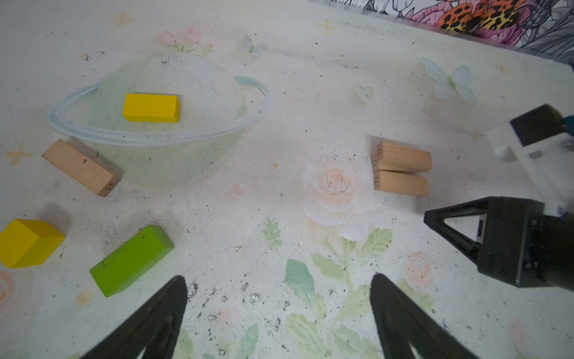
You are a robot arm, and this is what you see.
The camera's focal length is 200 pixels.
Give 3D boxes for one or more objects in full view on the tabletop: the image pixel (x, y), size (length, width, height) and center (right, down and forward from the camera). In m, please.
- yellow block: [137, 107]; [0.062, 0.031, 0.015]; [-0.173, -0.085, 0.254] m
- wooden block: [387, 156]; [0.077, 0.030, 0.030]; [0.162, -0.025, 0.297] m

